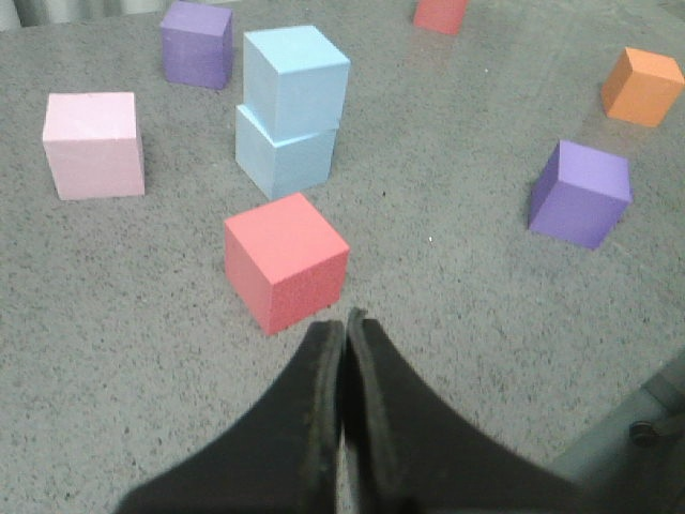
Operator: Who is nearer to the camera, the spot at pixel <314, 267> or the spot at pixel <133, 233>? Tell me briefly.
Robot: Pretty sure it's the spot at pixel <314, 267>.
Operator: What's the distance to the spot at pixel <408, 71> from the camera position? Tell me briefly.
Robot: It's about 63.0 cm away.
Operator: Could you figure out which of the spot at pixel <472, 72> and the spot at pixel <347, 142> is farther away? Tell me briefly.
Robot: The spot at pixel <472, 72>, it's more distant.
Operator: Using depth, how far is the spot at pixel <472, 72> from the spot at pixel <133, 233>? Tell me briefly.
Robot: Close to 45.1 cm.
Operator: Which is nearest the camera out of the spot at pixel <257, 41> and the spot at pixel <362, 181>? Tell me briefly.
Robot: It looks like the spot at pixel <257, 41> is nearer.
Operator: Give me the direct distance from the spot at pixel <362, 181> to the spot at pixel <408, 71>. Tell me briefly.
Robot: Best guess: 21.8 cm.
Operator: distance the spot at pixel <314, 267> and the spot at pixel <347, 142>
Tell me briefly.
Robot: 22.0 cm
